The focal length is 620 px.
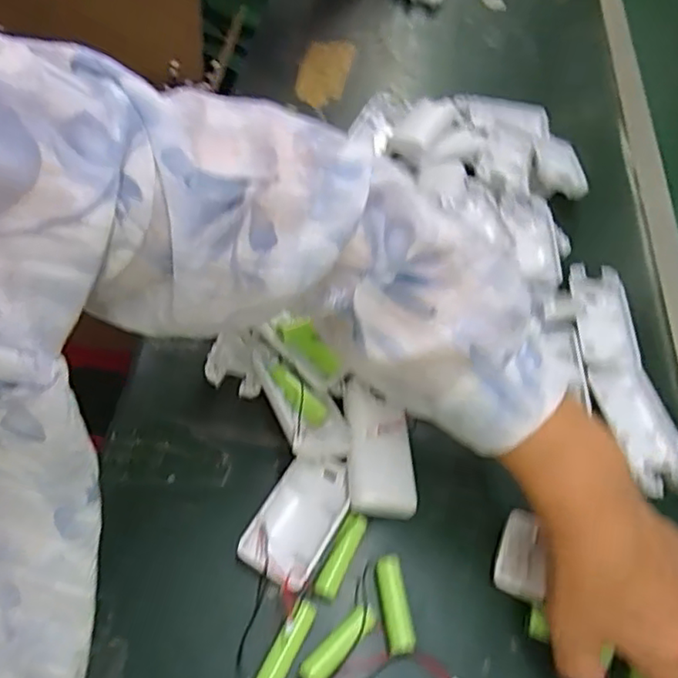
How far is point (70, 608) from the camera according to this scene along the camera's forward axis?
27.3cm

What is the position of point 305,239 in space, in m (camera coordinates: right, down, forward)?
(-0.016, -0.046, 0.286)

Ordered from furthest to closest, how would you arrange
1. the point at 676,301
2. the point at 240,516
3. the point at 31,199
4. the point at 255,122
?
the point at 676,301 > the point at 240,516 > the point at 255,122 > the point at 31,199

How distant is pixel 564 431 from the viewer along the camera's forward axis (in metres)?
0.31

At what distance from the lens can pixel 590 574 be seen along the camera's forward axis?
0.31 metres

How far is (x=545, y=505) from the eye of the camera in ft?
1.03

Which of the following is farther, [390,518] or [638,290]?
[638,290]

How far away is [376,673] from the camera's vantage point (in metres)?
0.35

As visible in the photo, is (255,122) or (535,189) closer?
(255,122)

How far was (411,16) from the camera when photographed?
74.3 cm

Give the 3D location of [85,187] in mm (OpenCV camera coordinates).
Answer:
(-87, -52, 212)

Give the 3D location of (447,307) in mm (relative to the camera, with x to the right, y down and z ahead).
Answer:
(53, -16, 304)

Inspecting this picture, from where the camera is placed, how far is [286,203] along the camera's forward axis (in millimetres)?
276

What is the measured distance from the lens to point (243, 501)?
393 mm

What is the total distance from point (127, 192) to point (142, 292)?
81 millimetres

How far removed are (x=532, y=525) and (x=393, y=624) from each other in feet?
0.36

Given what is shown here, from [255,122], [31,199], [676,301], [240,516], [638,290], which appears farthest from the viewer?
[638,290]

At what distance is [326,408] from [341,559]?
0.10 m

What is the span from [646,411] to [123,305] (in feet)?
1.21

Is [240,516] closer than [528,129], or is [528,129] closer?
[240,516]

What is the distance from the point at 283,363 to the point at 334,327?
99 mm

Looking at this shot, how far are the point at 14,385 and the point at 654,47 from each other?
41.01 inches

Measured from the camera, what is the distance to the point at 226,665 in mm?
355
